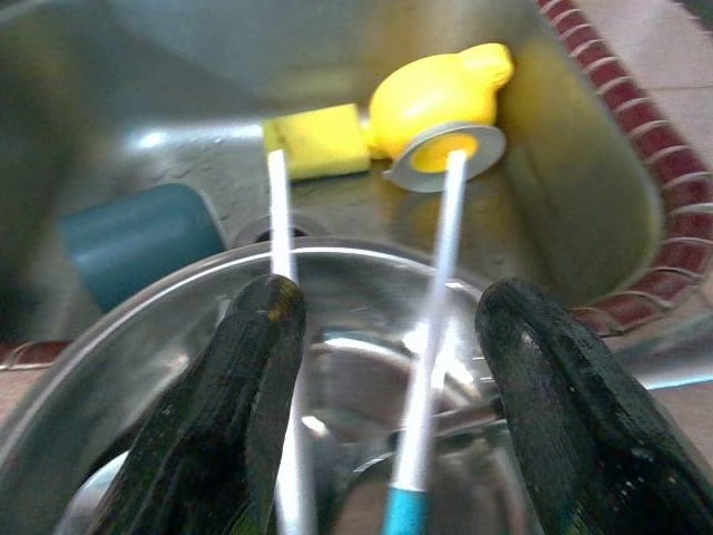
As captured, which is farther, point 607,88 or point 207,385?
point 607,88

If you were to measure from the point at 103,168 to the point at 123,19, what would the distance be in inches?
4.98

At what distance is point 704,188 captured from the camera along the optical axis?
0.190m

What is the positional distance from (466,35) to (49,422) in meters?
0.379

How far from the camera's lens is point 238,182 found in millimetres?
421

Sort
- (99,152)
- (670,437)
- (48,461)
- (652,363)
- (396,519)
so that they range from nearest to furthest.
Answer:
(670,437), (396,519), (48,461), (652,363), (99,152)

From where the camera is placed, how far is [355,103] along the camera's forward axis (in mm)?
430

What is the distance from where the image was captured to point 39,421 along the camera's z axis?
0.120 metres

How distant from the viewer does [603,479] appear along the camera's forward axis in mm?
59

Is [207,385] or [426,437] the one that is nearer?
[207,385]

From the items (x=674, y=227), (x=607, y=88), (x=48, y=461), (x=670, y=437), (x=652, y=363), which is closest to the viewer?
(x=670, y=437)

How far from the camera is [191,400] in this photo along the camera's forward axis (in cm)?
6.4

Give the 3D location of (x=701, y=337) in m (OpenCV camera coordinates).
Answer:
(0.117, 0.024, 0.149)

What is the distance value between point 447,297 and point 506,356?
41mm

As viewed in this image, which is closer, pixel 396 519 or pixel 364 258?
pixel 396 519

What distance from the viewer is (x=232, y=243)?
38.4cm

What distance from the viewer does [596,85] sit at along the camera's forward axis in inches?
9.79

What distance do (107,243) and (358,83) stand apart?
0.257 meters

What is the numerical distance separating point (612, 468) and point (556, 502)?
0.016 metres

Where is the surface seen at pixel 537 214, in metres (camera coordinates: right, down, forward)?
(0.135, -0.038, 0.330)

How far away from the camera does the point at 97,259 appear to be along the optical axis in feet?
0.947

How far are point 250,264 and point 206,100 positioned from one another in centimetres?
33.3

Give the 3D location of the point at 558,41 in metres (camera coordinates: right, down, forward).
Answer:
(0.131, -0.144, 0.284)
